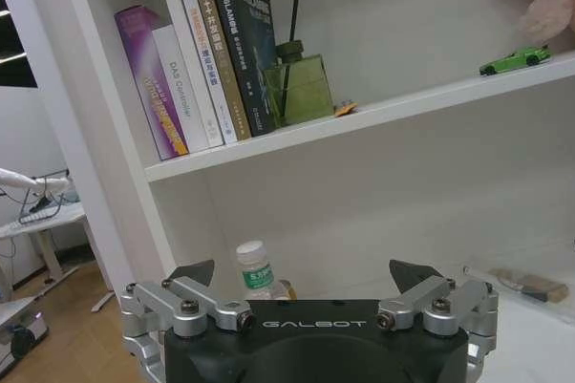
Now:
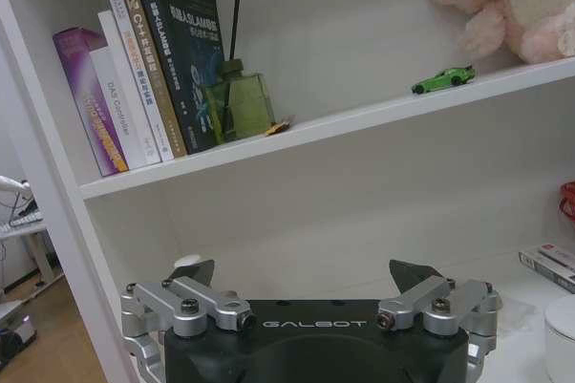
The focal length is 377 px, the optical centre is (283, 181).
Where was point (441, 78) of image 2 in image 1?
[514, 58]
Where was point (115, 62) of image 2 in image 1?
[179, 41]
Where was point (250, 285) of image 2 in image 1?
[295, 275]
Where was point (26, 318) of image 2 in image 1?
[38, 315]
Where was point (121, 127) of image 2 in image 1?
[182, 109]
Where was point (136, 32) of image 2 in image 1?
[202, 10]
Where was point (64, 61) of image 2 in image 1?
[125, 40]
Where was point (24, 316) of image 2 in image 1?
[36, 313]
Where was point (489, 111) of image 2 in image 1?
[544, 96]
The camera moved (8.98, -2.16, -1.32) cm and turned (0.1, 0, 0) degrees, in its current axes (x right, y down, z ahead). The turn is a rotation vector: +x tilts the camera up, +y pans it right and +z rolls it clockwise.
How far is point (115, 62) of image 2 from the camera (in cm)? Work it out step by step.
Match in image 1: (179, 41)
Lens distortion: small
Without the rotation = (179, 41) rotated by (-0.1, 0, 0) degrees = (179, 42)
Shift in x = 179 - 115 = 64 px
Pixels from centre = 179 - 283 = -104 px
Depth = (focal length × move right - pixels from centre × move ahead) / shift = (377 × 8.98 - (-104) × (-1.32)) / 64 = (3385.46 - 137.28) / 64 = 3248.18 / 64 = 50.8 cm
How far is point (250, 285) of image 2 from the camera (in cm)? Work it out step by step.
Match in image 1: (295, 275)
Lens distortion: small
Without the rotation = (295, 275) rotated by (-0.1, 0, 0) degrees = (295, 276)
Shift in x = 295 - 250 = 45 px
Pixels from centre = 295 - 283 = 12 px
Depth = (focal length × move right - pixels from centre × move ahead) / shift = (377 × 8.98 - 12 × (-1.32)) / 45 = (3385.46 - (-15.84)) / 45 = 3401.3 / 45 = 75.6 cm
